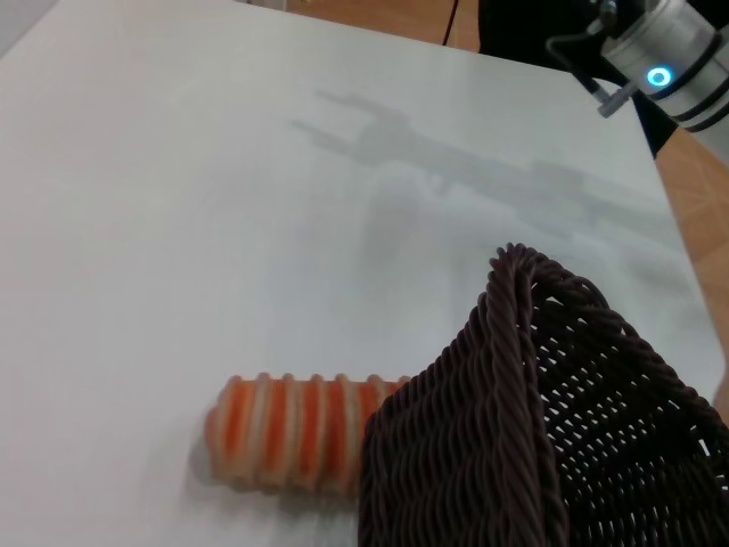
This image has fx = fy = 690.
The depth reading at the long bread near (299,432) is 0.359 m.
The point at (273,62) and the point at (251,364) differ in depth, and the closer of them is the point at (251,364).
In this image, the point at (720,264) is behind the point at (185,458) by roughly 1.153 m.
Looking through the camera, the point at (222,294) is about 0.458 m away.
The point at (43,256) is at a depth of 0.452 m.
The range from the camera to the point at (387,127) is 0.623 m.
